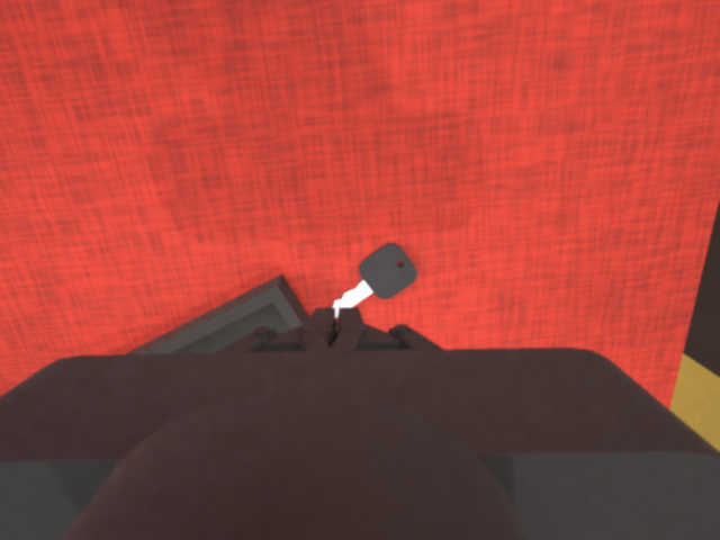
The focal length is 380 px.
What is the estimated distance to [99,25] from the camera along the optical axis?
0.531 ft

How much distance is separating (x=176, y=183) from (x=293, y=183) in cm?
5.7

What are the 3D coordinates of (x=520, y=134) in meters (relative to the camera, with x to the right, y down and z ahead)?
(0.077, -0.065, 0.184)

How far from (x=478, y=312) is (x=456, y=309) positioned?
0.043ft

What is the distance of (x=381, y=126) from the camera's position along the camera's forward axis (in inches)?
7.09

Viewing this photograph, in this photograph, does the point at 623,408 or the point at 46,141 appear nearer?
the point at 623,408

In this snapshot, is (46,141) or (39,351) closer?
(46,141)

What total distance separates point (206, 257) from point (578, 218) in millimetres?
196

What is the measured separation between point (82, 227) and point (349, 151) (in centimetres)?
13.9

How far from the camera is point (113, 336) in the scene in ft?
0.70

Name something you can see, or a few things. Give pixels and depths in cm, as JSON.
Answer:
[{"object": "key", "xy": [380, 276], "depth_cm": 20.3}]

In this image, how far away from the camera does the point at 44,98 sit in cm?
17.1

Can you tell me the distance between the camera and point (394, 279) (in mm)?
204

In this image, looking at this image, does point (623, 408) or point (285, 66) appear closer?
point (623, 408)

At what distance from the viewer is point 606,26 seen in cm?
16.9

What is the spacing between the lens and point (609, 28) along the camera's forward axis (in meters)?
0.17

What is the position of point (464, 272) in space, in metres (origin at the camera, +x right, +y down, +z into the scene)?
(0.057, 0.002, 0.208)

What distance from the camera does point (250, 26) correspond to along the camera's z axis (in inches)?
6.46
